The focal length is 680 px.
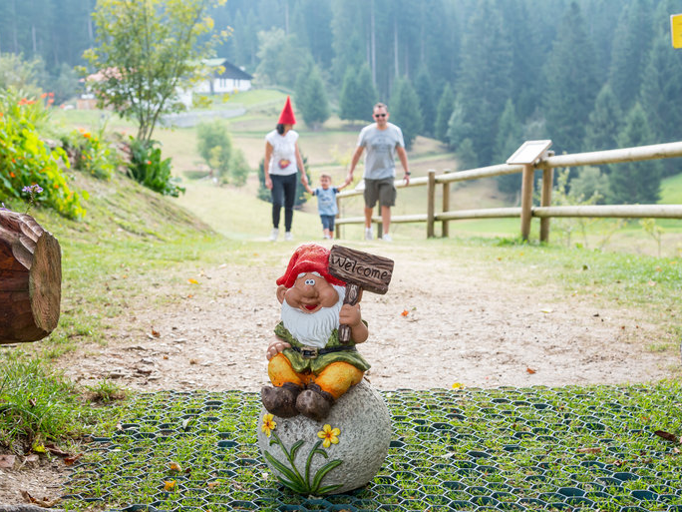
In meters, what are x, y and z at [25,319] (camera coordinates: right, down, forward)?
(-1.08, 0.22, 2.31)

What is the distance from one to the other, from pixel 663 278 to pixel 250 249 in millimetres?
4500

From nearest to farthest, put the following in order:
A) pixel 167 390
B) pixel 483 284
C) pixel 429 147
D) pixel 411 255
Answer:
pixel 167 390
pixel 483 284
pixel 411 255
pixel 429 147

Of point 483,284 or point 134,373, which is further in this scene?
point 483,284

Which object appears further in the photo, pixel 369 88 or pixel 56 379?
pixel 369 88

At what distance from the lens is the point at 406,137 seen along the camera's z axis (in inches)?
2671

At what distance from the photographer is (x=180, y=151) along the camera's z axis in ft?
208

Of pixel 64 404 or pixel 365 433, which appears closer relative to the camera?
pixel 365 433

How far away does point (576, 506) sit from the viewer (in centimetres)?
235

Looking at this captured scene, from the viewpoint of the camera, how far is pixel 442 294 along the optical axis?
577 cm

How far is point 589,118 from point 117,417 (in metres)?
63.4

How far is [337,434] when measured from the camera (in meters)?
2.35

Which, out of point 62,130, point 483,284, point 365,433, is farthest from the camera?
point 62,130

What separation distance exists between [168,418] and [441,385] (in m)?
1.47

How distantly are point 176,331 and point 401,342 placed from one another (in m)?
1.53

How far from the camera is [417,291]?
585 cm

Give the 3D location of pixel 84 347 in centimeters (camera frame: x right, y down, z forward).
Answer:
(-157, 56, 413)

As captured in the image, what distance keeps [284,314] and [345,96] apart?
234 ft

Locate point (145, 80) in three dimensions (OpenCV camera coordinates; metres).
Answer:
(-4.43, -3.97, 15.31)

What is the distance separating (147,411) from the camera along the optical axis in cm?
323

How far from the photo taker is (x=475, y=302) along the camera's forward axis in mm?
5511

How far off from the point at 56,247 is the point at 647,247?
38.3 m

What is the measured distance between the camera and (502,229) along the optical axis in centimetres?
4559
